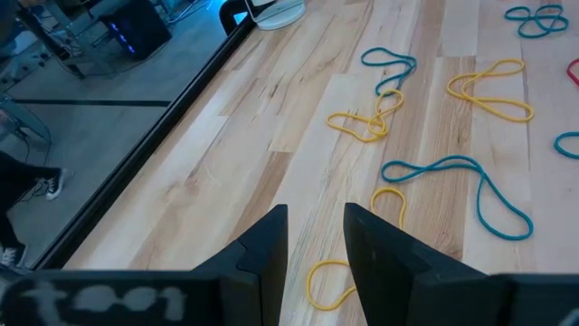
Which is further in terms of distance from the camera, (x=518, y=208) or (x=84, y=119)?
(x=84, y=119)

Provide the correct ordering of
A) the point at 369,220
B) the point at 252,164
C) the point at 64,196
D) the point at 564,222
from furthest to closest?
1. the point at 64,196
2. the point at 252,164
3. the point at 564,222
4. the point at 369,220

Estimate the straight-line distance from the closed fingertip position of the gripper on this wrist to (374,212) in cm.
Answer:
17.0

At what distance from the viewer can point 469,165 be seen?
26.2 centimetres

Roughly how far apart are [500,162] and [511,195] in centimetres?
3.4

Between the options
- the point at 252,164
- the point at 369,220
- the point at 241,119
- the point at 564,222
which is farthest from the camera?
the point at 241,119

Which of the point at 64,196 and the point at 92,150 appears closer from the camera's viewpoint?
the point at 64,196

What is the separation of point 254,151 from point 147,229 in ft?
0.51

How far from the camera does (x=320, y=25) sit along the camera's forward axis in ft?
1.72

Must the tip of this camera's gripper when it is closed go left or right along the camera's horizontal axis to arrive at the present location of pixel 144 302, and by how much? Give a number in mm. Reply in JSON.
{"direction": "left", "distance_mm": 28}

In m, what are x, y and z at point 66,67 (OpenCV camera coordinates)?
(-2.448, -1.074, 3.157)

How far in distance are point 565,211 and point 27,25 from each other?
3.95 meters

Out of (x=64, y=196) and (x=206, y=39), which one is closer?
(x=64, y=196)

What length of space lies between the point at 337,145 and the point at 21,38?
16.587 feet

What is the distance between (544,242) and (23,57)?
5.25 metres

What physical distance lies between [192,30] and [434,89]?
3.31 m

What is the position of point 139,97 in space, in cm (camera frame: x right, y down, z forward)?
(-129.1, -58.6, 248.2)

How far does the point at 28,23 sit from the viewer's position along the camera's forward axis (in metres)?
2.73

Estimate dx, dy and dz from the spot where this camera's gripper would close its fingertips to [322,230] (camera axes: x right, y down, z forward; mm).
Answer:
(19, 40, 160)

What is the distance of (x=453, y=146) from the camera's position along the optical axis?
28.2 centimetres

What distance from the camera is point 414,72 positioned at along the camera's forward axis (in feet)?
1.20

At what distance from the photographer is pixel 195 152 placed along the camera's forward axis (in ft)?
1.32

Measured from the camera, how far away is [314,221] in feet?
0.91

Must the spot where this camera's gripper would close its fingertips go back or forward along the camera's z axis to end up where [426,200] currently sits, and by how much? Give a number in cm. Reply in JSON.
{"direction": "forward", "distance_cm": 14.6}

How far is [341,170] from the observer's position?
1.002 feet

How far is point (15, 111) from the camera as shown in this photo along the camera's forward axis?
234.0 cm

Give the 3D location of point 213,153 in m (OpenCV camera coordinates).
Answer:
(-0.103, -0.017, 0.389)
